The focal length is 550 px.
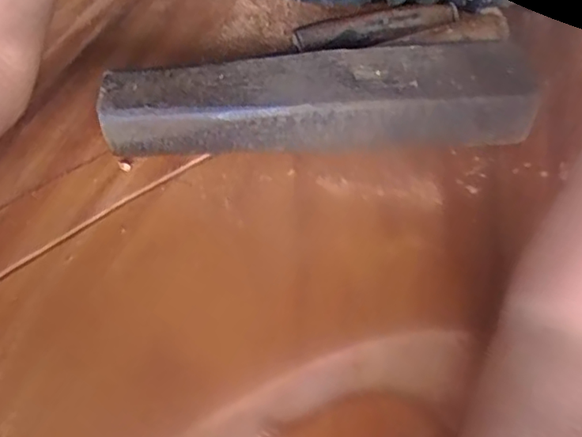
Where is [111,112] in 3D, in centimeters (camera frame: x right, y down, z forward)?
(-10.5, -6.2, 32.1)

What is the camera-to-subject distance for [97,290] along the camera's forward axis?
288 millimetres

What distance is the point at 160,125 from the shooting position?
1.060 ft

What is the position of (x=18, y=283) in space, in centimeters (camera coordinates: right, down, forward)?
(-14.6, 3.5, 29.4)

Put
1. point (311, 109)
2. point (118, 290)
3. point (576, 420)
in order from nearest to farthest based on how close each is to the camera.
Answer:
1. point (576, 420)
2. point (118, 290)
3. point (311, 109)

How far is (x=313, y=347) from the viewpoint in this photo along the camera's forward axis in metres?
0.27

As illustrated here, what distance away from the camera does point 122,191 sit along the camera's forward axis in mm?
337

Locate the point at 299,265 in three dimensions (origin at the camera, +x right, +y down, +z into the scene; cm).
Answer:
(0.5, 2.6, 29.9)

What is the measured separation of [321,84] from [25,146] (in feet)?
0.65

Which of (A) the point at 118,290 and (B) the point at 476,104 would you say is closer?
(A) the point at 118,290

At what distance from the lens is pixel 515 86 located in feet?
1.06

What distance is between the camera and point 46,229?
1.042 ft

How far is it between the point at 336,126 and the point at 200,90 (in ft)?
0.28

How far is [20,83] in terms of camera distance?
33.0 cm

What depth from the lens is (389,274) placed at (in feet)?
0.97

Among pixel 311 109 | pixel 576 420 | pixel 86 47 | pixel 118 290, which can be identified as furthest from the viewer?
pixel 86 47

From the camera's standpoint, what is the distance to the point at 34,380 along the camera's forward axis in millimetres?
259

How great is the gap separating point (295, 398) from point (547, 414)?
113mm

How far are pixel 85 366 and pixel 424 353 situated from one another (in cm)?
16.2

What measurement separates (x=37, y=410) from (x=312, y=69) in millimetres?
236

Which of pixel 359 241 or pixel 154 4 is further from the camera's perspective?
pixel 154 4

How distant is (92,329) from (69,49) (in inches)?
9.77

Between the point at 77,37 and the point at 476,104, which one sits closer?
the point at 476,104
